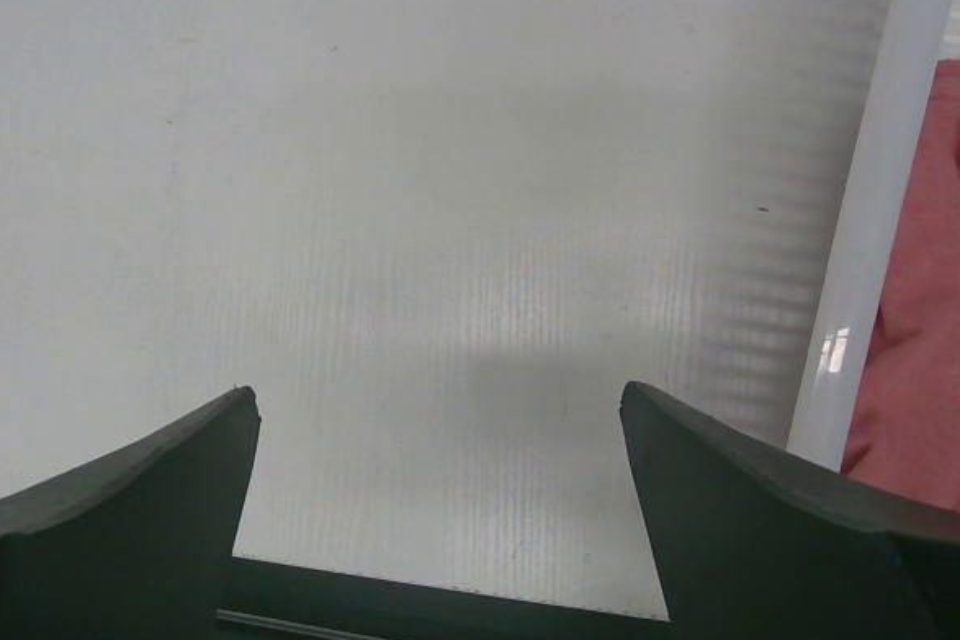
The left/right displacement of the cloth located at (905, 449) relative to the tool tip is 6 inches right.
